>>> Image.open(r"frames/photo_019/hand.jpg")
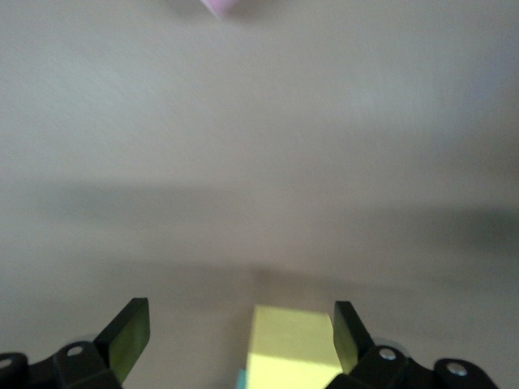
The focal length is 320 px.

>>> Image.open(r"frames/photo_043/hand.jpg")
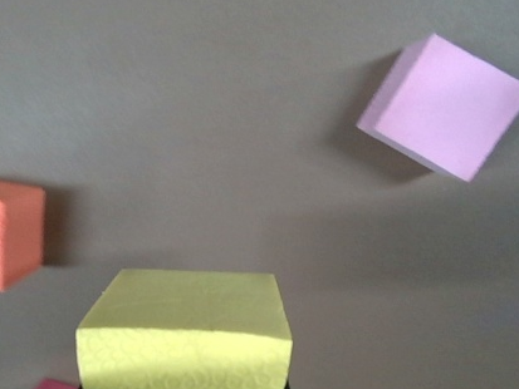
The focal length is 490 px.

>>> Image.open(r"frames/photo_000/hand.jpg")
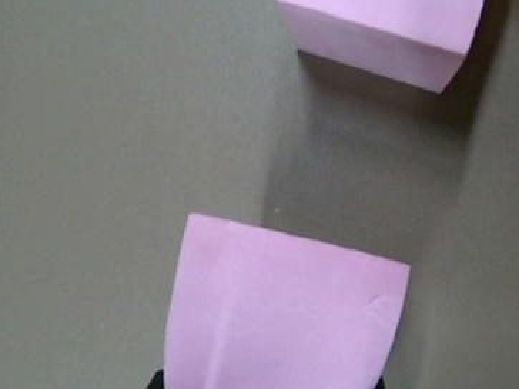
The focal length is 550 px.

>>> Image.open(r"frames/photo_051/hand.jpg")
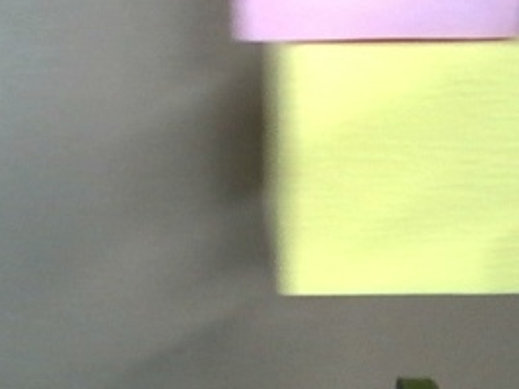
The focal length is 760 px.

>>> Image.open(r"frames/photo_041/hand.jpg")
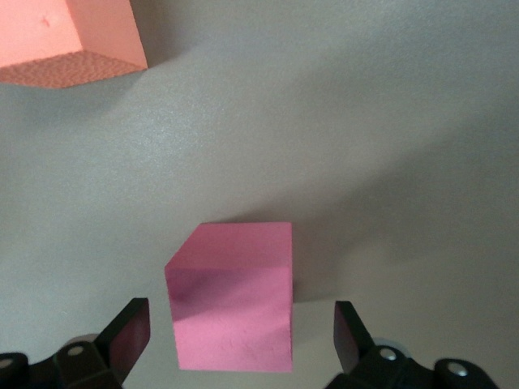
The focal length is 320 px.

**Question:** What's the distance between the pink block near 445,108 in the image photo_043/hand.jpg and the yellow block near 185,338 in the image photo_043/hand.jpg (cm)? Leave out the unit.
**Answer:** 21.8

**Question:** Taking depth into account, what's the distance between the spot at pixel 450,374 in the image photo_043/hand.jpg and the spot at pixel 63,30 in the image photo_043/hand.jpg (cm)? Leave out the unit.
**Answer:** 37.7

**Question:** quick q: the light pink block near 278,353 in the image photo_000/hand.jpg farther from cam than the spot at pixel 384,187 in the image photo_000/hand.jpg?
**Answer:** No

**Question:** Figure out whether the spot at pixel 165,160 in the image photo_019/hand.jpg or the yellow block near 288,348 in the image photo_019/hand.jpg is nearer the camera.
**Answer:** yellow block near 288,348 in the image photo_019/hand.jpg

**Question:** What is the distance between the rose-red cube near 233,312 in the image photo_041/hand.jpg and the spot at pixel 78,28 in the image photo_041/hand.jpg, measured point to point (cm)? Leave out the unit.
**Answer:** 13.9

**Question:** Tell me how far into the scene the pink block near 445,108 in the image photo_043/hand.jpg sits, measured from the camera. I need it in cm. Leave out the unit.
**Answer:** 28.3

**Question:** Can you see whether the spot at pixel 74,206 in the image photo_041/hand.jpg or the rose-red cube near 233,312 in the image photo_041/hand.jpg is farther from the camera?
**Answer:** spot at pixel 74,206 in the image photo_041/hand.jpg

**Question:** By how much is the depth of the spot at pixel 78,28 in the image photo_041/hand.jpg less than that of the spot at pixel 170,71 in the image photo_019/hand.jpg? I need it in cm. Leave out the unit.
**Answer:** 11.2

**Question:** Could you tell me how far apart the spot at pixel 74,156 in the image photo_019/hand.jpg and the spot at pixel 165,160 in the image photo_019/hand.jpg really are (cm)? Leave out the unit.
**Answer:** 7.6

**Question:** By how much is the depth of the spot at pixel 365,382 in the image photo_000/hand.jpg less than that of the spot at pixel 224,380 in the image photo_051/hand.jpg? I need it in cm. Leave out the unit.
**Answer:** 12.5

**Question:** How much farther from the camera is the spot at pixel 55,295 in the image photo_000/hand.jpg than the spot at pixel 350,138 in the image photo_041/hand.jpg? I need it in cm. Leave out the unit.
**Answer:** 7.2

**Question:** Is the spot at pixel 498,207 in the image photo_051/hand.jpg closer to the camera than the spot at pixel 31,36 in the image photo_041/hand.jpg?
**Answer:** No

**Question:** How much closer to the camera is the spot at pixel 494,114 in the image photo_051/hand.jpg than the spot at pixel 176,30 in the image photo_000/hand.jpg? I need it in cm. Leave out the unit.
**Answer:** 7.2

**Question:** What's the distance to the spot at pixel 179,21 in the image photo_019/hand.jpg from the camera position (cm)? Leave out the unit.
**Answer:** 23.0

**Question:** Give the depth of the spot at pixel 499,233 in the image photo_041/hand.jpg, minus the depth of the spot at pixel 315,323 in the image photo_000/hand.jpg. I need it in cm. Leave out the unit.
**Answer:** 4.7

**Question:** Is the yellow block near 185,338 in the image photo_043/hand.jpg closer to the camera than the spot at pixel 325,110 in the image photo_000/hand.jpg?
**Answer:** Yes

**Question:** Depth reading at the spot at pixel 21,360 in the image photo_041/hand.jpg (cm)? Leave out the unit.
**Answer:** 9.9

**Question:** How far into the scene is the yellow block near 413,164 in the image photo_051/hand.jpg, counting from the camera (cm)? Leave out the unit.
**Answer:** 17.2

